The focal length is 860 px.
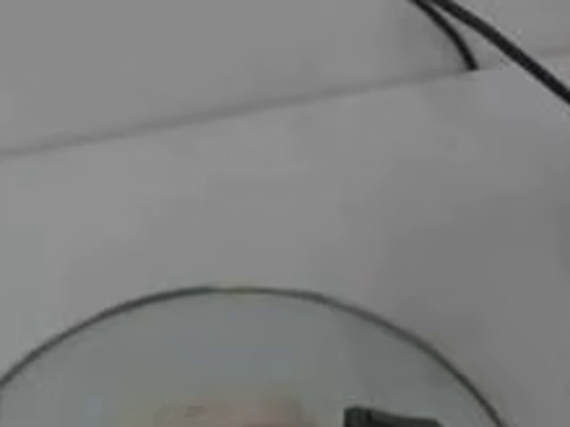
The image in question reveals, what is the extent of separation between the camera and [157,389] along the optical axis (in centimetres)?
43.5

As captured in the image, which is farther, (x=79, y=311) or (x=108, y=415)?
(x=79, y=311)

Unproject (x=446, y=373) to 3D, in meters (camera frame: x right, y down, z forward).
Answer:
(0.076, 0.078, 0.439)

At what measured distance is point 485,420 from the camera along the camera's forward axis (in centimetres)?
41.6

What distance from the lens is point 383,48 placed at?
0.637m

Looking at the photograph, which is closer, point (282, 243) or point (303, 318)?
point (303, 318)

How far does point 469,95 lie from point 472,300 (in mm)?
202

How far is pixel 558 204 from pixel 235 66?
0.760 feet

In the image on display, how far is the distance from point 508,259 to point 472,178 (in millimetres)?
75

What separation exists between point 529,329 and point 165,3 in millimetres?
308

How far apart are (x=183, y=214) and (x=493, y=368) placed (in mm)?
210

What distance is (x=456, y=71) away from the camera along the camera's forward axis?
2.167 ft

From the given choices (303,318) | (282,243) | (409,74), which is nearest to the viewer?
(303,318)

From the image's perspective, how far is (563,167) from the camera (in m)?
0.565

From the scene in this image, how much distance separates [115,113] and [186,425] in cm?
32.7

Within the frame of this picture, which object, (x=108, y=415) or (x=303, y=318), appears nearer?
(x=108, y=415)

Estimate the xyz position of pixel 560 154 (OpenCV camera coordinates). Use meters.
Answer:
(0.168, -0.037, 0.575)

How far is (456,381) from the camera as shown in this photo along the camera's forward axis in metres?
0.435

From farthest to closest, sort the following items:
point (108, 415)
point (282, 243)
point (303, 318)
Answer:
point (282, 243)
point (303, 318)
point (108, 415)

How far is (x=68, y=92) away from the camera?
0.598m

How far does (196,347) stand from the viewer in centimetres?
45.6

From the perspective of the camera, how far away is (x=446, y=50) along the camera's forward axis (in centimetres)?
65.1

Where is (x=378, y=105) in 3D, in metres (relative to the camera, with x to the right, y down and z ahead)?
(0.063, -0.077, 0.632)
